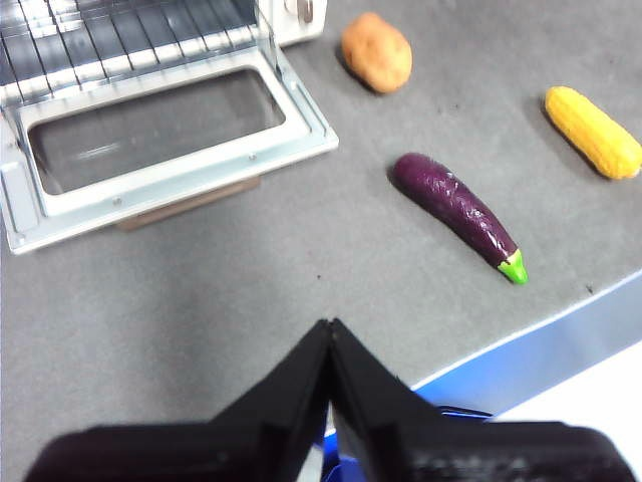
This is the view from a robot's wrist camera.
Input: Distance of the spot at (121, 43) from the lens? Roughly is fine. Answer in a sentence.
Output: The depth is 18 inches.
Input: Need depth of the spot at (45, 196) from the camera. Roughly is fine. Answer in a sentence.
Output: That's 15 inches.
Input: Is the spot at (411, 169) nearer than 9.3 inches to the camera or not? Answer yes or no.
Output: no
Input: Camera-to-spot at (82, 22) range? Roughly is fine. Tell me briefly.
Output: Roughly 18 inches.
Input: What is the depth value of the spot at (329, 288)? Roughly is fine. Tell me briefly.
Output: Somewhere near 17 inches.
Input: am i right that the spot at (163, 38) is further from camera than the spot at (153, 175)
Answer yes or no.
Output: yes
